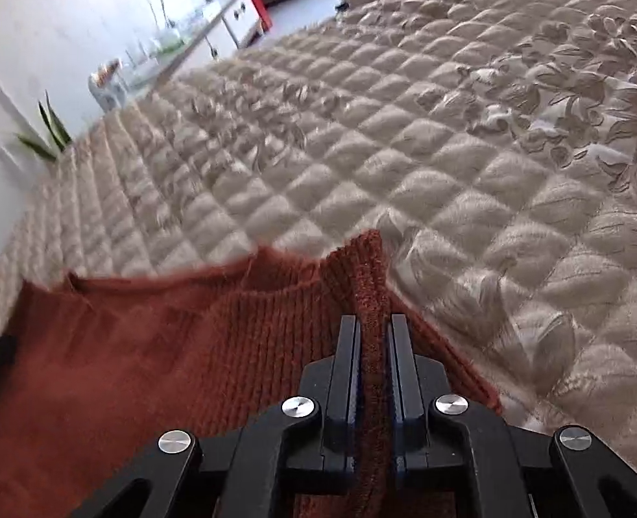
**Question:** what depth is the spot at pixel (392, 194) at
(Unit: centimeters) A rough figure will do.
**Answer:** 19cm.

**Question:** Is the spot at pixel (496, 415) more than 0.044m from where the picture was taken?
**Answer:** Yes.

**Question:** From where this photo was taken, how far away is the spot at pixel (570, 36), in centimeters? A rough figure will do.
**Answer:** 20cm.

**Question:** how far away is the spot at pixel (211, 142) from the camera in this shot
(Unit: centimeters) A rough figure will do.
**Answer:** 31cm.

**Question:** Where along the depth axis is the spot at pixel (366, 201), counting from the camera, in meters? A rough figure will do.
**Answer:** 0.20m.

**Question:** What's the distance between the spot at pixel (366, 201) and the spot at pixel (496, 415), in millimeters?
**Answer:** 139mm.

